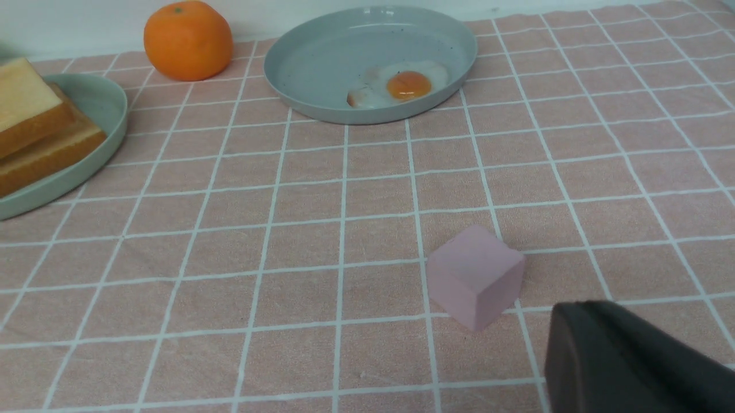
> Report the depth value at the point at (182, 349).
Somewhere near 27.5 cm.
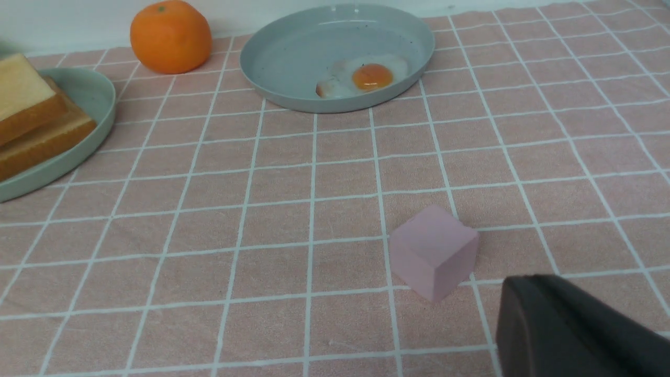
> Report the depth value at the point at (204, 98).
Somewhere near 44.9 cm.
